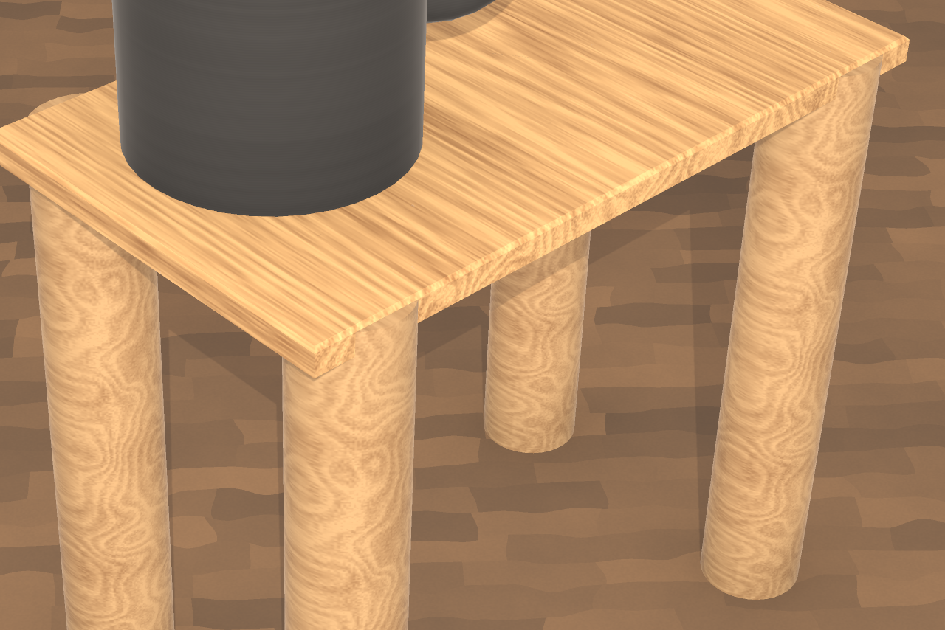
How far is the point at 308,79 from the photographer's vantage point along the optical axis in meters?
0.47

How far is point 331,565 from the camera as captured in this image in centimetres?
49.0

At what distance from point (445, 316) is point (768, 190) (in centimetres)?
19.8

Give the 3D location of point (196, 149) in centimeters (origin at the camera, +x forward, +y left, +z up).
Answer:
(47.9, 5.8, 3.5)

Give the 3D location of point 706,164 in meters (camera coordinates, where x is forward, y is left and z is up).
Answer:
(0.520, -0.053, 0.034)

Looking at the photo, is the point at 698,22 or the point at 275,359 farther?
the point at 275,359

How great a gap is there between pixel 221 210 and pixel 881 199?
38.7 centimetres

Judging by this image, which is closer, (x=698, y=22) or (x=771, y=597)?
(x=698, y=22)

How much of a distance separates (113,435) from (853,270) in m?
0.32

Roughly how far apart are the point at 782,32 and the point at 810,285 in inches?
2.58

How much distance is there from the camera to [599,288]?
764 mm

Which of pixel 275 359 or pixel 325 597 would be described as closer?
pixel 325 597

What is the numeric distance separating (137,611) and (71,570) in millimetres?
20

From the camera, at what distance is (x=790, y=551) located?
637mm

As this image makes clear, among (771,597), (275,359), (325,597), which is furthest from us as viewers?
(275,359)

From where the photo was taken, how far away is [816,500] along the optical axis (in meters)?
0.68

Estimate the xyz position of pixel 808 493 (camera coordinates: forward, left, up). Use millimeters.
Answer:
(629, -92, -49)

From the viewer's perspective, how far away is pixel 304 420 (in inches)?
18.54

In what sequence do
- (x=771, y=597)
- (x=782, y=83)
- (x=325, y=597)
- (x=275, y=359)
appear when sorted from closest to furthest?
(x=325, y=597) → (x=782, y=83) → (x=771, y=597) → (x=275, y=359)

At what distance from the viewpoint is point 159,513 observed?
1.881 ft

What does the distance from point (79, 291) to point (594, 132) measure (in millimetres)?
123

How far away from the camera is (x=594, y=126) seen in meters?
0.52

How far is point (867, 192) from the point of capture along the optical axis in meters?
0.82
